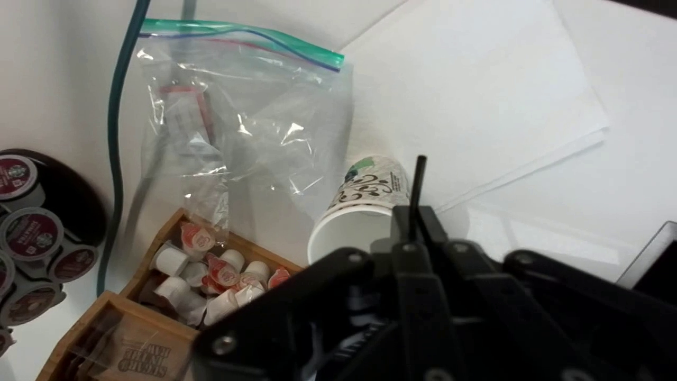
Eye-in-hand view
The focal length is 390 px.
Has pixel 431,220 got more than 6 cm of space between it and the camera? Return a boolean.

True

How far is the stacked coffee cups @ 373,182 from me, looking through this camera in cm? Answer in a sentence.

The depth of the stacked coffee cups @ 373,182 is 30.5 cm.

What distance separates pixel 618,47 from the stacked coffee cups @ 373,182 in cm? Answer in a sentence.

The straight-line distance between pixel 618,47 and the stacked coffee cups @ 373,182 is 21.6 cm.

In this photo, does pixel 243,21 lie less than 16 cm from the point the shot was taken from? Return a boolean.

False

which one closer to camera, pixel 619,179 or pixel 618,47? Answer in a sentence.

Of pixel 618,47 and pixel 619,179, the one nearer the lens is pixel 618,47.

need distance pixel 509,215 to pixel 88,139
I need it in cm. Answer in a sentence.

Taking depth into account, pixel 509,215 and pixel 88,139 are 44.3 cm apart.

